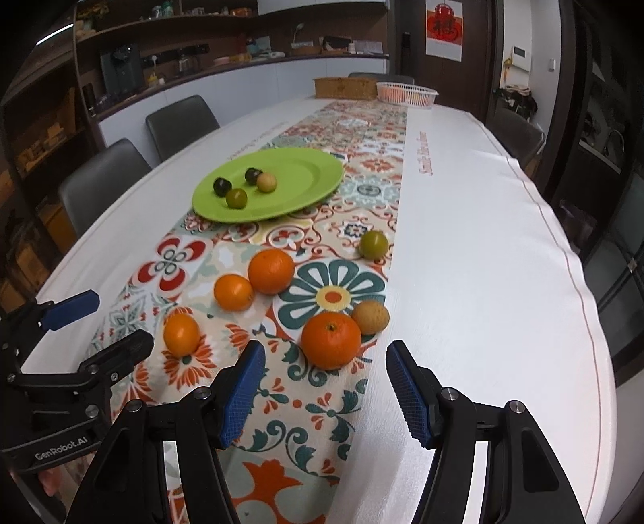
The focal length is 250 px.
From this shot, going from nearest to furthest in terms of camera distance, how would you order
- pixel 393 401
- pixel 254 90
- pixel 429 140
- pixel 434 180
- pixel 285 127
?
pixel 393 401
pixel 434 180
pixel 429 140
pixel 285 127
pixel 254 90

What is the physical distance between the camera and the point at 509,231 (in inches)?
10.29

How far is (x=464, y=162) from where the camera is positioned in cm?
39.6

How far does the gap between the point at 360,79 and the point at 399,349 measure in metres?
1.063

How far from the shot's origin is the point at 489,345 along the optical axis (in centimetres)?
16.9

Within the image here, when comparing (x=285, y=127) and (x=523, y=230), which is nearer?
(x=523, y=230)

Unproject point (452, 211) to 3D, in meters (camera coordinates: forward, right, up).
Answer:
(0.286, 0.165, 0.085)

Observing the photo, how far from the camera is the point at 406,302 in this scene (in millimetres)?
202

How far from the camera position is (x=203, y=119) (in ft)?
3.103

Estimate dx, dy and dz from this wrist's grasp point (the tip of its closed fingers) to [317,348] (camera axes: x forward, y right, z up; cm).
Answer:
(2.3, -0.6, -0.8)

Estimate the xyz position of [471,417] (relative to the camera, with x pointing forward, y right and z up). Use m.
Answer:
(0.061, 0.047, -0.045)

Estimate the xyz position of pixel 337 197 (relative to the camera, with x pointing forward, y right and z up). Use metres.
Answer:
(0.309, 0.015, 0.103)

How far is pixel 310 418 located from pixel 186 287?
174 millimetres

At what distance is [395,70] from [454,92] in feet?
1.971

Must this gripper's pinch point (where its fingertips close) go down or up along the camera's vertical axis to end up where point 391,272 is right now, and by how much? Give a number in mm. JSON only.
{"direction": "up", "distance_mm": 41}

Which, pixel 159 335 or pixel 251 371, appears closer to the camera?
pixel 251 371

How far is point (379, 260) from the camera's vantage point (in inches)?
9.23

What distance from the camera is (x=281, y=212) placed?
25.8 centimetres

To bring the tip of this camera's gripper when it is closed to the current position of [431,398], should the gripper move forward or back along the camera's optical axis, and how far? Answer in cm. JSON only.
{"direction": "back", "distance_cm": 5.4}

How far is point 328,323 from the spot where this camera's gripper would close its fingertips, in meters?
0.029

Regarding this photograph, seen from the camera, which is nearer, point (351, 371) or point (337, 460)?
point (337, 460)

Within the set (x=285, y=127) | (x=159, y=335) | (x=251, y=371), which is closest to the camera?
(x=251, y=371)

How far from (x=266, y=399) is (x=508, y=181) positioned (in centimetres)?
52.3

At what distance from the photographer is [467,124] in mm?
638

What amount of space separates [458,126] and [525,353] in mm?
749

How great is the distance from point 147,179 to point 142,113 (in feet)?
2.222

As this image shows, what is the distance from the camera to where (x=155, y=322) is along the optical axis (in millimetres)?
198
